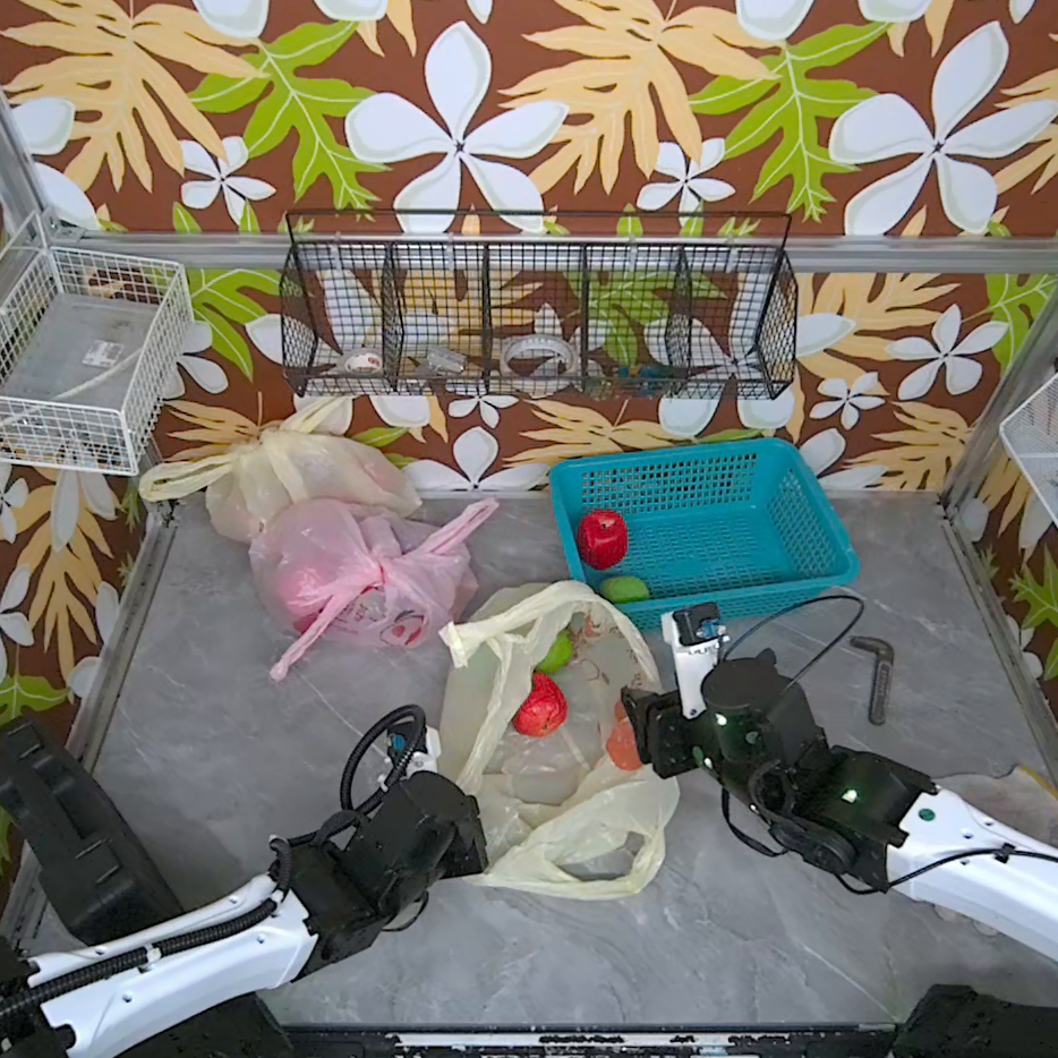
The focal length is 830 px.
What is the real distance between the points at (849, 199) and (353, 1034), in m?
1.008
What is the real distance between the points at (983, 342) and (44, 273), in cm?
112.5
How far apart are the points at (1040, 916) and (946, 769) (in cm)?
53.1
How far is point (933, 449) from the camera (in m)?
1.203
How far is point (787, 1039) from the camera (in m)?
0.783
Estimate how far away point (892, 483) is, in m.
1.257
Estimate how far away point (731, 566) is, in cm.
113.6
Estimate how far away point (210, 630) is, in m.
1.091
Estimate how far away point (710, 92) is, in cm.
82.7
